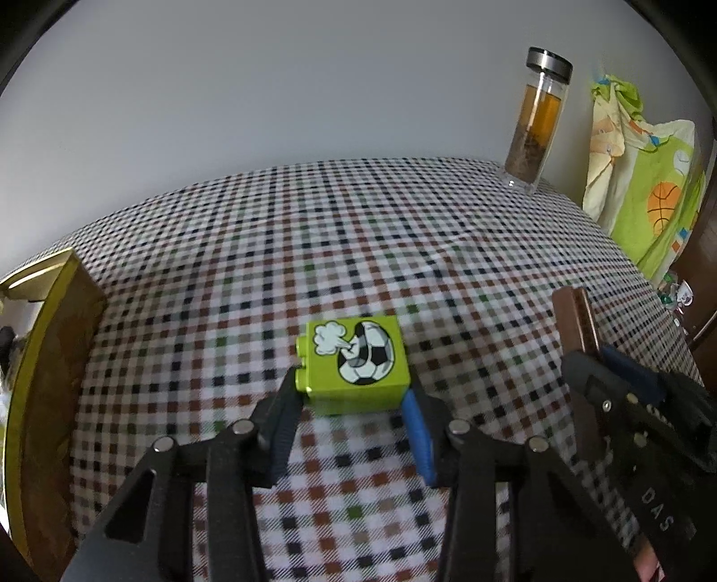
Which direction, right or left, would a robot push the lime-green toy block at (354,364) to get it to the checked cloth at (213,276)? left
Would the robot find the lime-green toy block at (354,364) narrow enough for its fingers, which open to 0.08 m? Write 1 for yes and 0 for no. 1
Relative to the lime-green toy block at (354,364), is the checked cloth at (213,276) closer to or farther from the camera? farther
Relative to where the checked cloth at (213,276) is in the frame, is the lime-green toy block at (354,364) up or down? down
